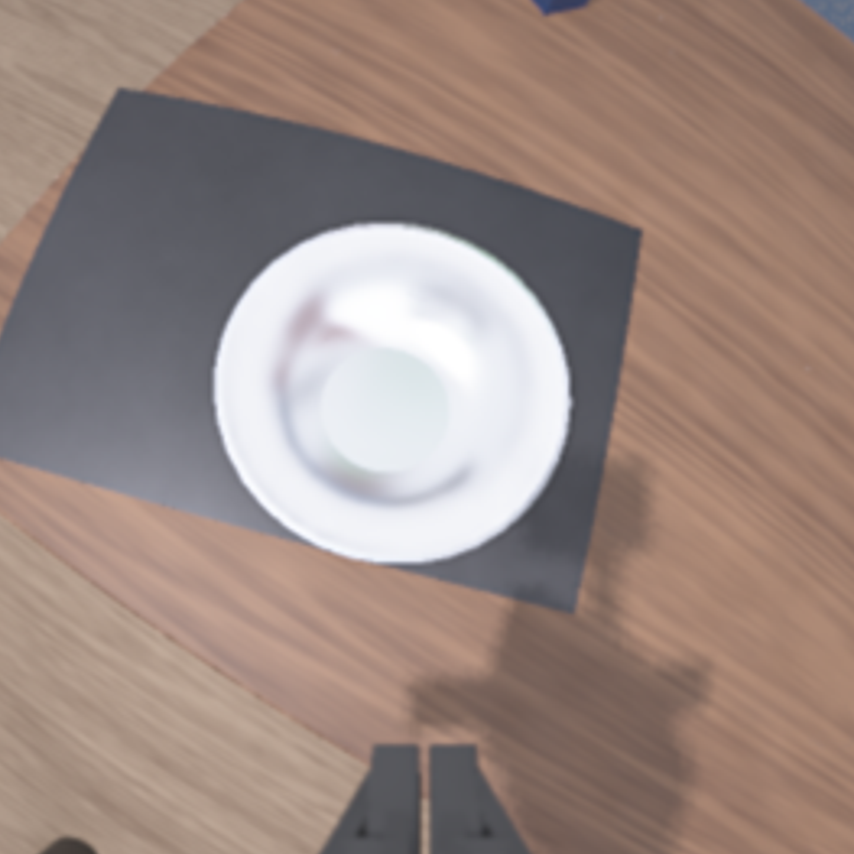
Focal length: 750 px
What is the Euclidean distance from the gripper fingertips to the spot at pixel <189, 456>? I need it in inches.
roughly 11.9 in
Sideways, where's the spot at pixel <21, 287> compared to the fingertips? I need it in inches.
9.0 in left to line up with the spot at pixel <21, 287>.
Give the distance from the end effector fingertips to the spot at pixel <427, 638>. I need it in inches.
10.9 in away.
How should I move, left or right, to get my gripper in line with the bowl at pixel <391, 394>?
That's left.
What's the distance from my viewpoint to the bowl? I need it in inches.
The depth is 15.5 in.
